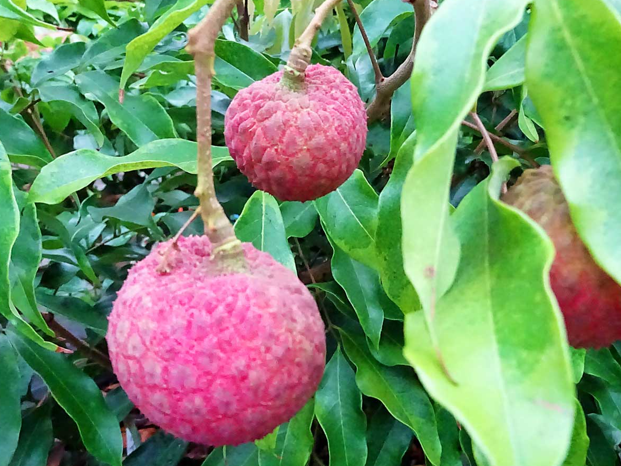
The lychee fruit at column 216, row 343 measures 0.039 metres across.
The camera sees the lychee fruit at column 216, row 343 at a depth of 0.130 metres.
